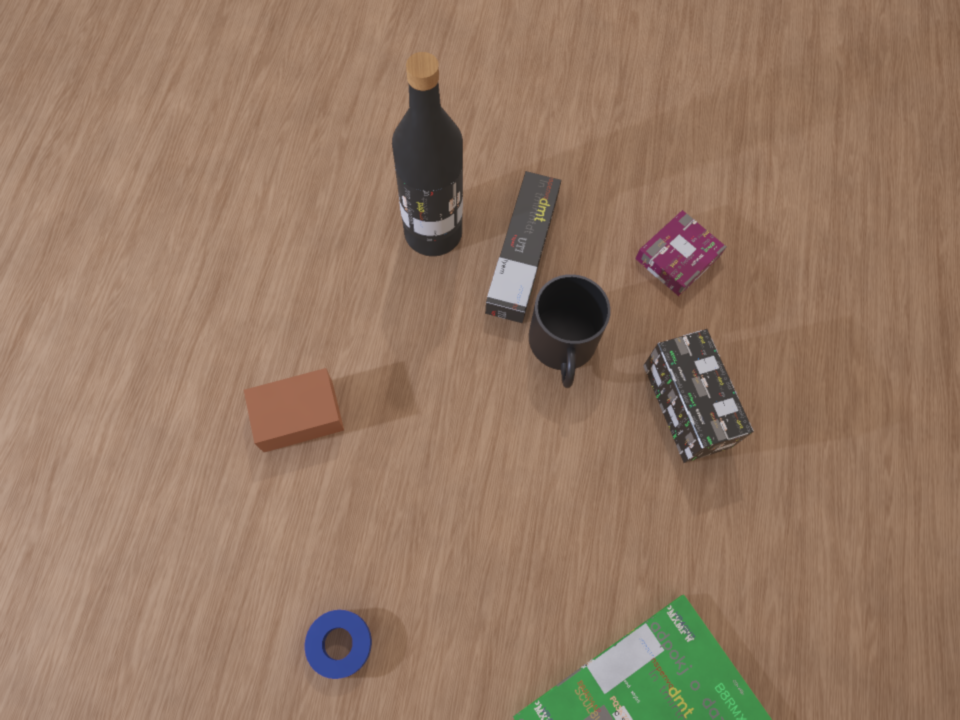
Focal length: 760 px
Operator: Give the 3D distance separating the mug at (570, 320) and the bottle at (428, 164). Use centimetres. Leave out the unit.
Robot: 27.1
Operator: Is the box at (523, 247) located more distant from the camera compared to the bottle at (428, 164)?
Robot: Yes.
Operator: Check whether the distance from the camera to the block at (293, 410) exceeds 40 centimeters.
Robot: Yes.
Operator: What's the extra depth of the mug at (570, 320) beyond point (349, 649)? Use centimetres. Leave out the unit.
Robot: 13.5
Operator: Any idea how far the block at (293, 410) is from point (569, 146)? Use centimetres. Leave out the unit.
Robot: 51.3
